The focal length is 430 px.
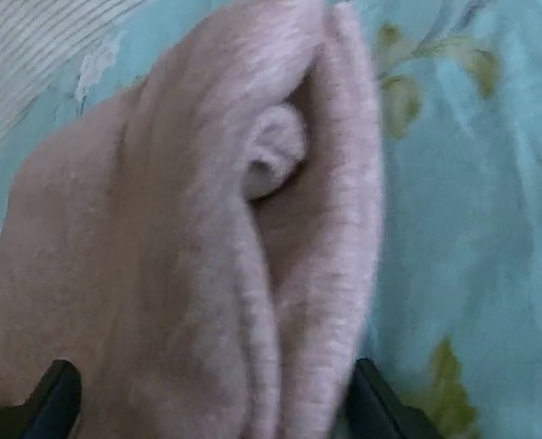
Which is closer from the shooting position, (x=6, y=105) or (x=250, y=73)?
(x=250, y=73)

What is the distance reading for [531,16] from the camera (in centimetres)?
11.1

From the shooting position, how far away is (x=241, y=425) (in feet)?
0.276

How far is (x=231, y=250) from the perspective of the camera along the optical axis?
96 millimetres

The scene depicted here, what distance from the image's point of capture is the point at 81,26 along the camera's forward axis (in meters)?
0.359

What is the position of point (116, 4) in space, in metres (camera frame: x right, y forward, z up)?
(-0.135, 0.342, 0.204)

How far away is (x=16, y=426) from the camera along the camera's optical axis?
70mm

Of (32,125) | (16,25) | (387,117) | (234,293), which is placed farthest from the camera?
(32,125)

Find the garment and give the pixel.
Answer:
(188, 248)

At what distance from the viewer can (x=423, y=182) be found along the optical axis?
12.1 centimetres

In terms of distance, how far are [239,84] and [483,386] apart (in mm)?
93

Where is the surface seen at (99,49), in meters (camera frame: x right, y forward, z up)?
(-0.155, 0.355, 0.165)

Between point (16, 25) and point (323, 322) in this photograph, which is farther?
point (16, 25)

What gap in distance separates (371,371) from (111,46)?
0.356 metres

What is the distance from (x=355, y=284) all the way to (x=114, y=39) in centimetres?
34.1

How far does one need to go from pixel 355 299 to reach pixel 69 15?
393 millimetres

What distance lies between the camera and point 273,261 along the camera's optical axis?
4.35 inches

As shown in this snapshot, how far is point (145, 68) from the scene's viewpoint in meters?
0.303
